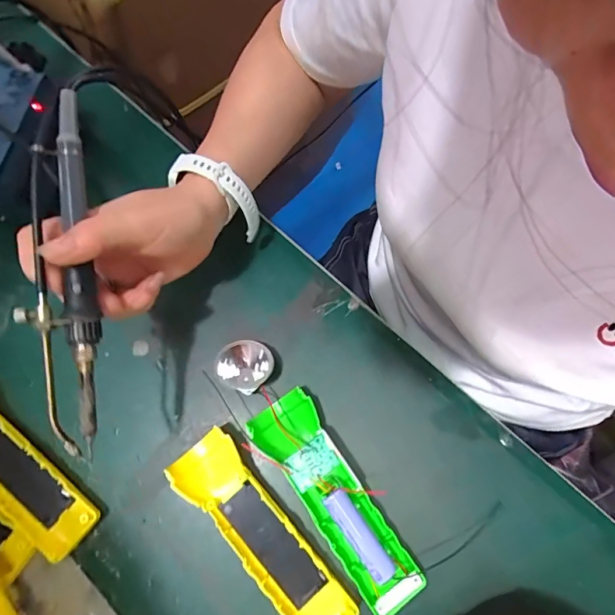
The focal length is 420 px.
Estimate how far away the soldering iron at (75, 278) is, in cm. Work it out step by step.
Edge pixels: (70, 89), (68, 454)
Physical span parallel to the image plane ≈ 21.2 cm
Apparent span = √((70 − 68)² + (454 − 89)²) = 365 px
Depth = focal length × physical span ÷ apparent span = 420 × 21.2 ÷ 365 = 24.4 cm
